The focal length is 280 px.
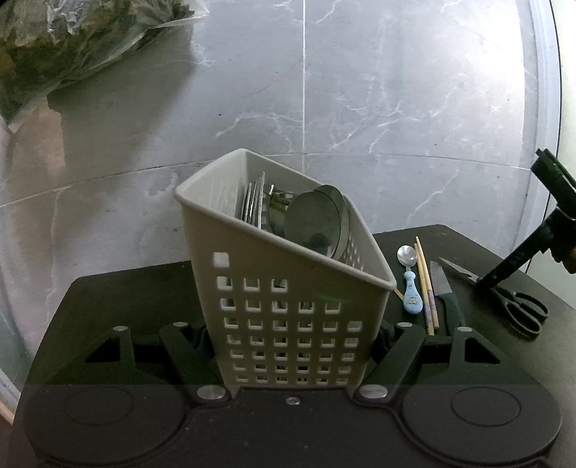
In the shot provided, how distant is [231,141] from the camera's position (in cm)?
34.7

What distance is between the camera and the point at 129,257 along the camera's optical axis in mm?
360

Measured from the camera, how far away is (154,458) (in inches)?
1.31

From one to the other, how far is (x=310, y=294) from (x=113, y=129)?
0.34 meters

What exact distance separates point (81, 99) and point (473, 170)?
28.67 inches

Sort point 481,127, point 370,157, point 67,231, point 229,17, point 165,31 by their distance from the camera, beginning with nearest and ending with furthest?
point 165,31
point 229,17
point 67,231
point 370,157
point 481,127

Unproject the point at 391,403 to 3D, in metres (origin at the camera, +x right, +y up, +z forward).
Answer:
(0.023, -0.038, 0.051)

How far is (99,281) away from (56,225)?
0.11 meters

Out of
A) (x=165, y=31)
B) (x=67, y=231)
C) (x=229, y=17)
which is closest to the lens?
(x=165, y=31)

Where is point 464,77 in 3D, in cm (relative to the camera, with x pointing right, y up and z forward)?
(35.3, 32.3, 40.7)

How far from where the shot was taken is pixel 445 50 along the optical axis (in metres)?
0.37

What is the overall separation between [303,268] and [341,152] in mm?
348

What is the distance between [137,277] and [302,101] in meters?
0.34

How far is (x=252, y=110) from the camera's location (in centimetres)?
33.9

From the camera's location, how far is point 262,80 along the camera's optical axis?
1.068ft

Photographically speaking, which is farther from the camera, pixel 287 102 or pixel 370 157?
pixel 370 157

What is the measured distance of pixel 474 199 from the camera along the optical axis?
0.54 metres

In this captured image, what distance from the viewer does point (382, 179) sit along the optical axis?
441mm

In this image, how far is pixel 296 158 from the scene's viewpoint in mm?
384

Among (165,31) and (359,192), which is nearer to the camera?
(165,31)

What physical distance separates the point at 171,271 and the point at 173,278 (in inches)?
0.86

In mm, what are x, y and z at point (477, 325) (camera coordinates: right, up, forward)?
(215, -102, 247)
